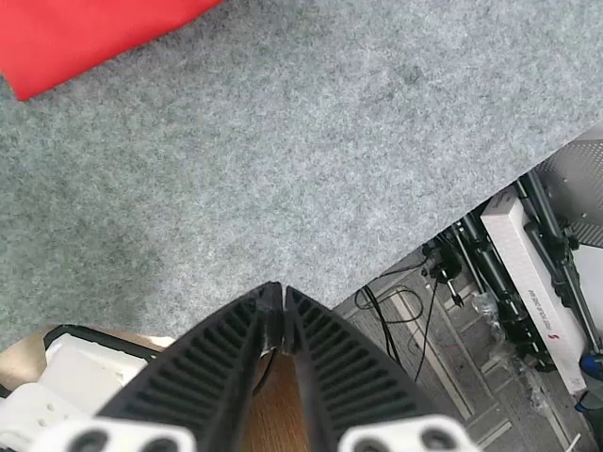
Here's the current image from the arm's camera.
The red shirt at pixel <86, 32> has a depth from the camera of 8.0 inches.
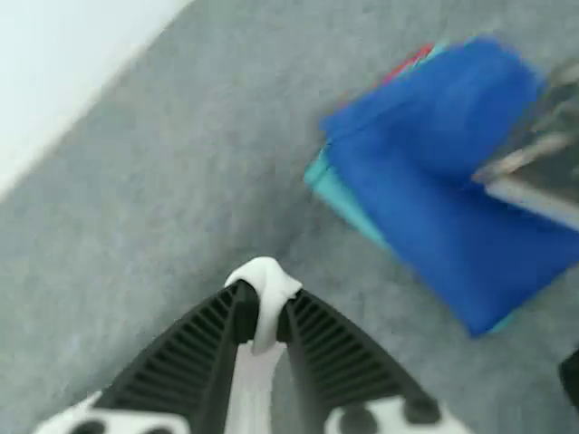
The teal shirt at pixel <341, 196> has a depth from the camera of 11.3 inches.
